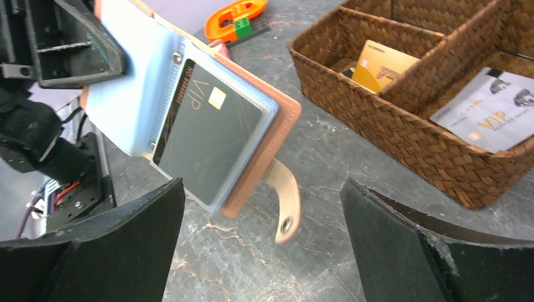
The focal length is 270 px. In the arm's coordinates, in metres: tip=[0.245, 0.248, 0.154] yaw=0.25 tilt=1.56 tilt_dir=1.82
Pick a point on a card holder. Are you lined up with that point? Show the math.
Card holder: at (266, 169)
Going straight down, the gripper lands at: (279, 206)
Error right in the picture ≈ -0.003 m
Error up in the picture ≈ 0.018 m
Picture right, in the arm's axes = (cos(yaw), sin(yaw)) = (cos(0.25), sin(0.25)) = (0.969, 0.247)
Picture up, in the arm's axes = (-sin(yaw), cos(yaw)) = (-0.247, 0.969)
Move = error right × picture right + error up × picture up = -0.003 × (0.969, 0.247) + 0.018 × (-0.247, 0.969) = (-0.007, 0.017) m
New position = tip + move = (0.245, 0.248) + (-0.007, 0.017) = (0.238, 0.265) m
Distance to move = √((-0.007)² + 0.017²) = 0.018 m
Lined up (within 0.02 m)? 0.018 < 0.02, so yes
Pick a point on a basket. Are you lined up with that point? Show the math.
Basket: at (471, 173)
Going straight down, the gripper lands at: (279, 206)
Error right in the picture ≈ 0.135 m
Error up in the picture ≈ 0.034 m
Picture right, in the arm's axes = (cos(yaw), sin(yaw)) = (cos(0.25), sin(0.25)) = (0.969, 0.247)
Picture up, in the arm's axes = (-sin(yaw), cos(yaw)) = (-0.247, 0.969)
Move = error right × picture right + error up × picture up = 0.135 × (0.969, 0.247) + 0.034 × (-0.247, 0.969) = (0.122, 0.066) m
New position = tip + move = (0.245, 0.248) + (0.122, 0.066) = (0.367, 0.314) m
Distance to move = √(0.122² + 0.066²) = 0.139 m
Lined up (within 0.02 m)? 0.139 ≥ 0.02, so no
